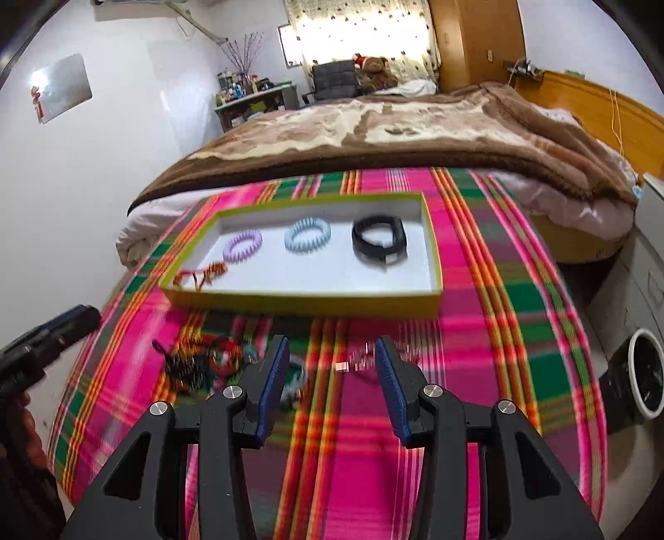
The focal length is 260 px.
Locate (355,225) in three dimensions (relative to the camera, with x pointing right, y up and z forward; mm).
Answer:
(27, 56, 264)

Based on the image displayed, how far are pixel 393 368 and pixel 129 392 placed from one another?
0.842 feet

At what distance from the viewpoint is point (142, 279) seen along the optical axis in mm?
308

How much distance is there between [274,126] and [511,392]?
1.381m

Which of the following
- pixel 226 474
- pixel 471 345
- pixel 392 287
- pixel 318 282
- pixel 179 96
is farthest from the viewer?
pixel 179 96

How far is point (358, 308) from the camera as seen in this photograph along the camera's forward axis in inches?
7.41

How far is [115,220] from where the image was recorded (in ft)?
3.554

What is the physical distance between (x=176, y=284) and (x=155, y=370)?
10.3 centimetres

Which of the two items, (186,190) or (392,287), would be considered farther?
(186,190)

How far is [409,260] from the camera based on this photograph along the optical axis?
0.237 m

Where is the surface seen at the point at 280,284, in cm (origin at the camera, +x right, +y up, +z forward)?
(-4.8, -0.5, 24.5)

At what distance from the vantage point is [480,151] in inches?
16.85

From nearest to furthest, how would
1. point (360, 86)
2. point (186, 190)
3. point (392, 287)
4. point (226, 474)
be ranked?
point (226, 474), point (392, 287), point (186, 190), point (360, 86)

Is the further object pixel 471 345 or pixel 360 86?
pixel 360 86

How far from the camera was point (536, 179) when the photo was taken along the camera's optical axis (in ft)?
1.309

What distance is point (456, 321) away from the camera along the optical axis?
18.2 centimetres

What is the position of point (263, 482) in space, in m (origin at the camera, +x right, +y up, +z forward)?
(-0.043, -0.132, 0.122)

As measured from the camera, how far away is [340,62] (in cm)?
176.7

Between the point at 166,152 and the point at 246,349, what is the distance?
77.26 inches

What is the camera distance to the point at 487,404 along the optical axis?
0.433 ft

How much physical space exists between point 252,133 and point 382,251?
1.100 m

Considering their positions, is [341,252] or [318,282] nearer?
[318,282]

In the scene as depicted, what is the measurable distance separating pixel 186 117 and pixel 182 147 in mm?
295
